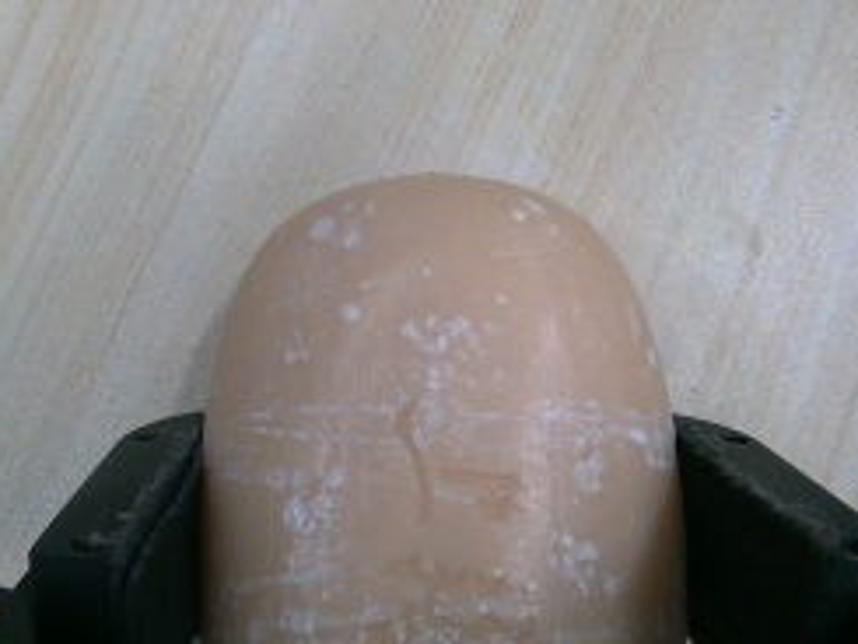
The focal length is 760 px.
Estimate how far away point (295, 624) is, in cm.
7.3
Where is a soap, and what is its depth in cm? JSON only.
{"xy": [443, 551], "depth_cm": 7.2}
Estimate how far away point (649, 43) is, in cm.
11.8
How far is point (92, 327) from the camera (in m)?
0.11
